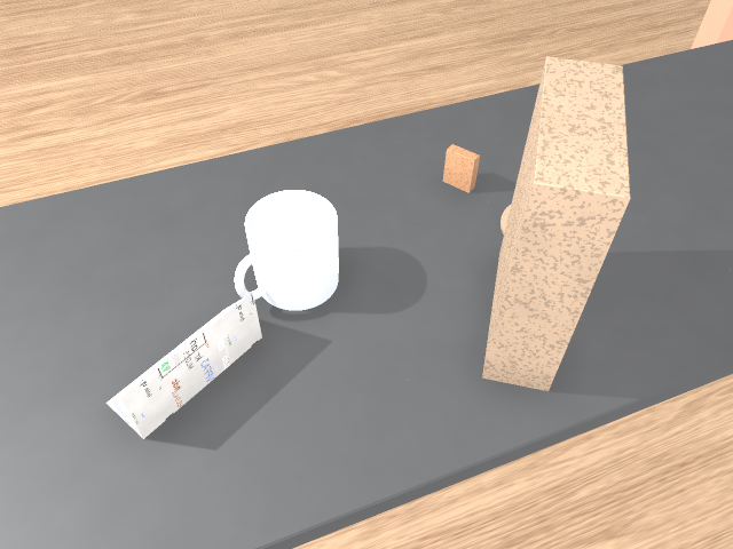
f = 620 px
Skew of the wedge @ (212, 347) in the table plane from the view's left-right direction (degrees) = 50
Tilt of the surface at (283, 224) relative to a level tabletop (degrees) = 89
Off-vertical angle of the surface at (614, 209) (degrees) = 0
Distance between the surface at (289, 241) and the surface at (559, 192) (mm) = 375
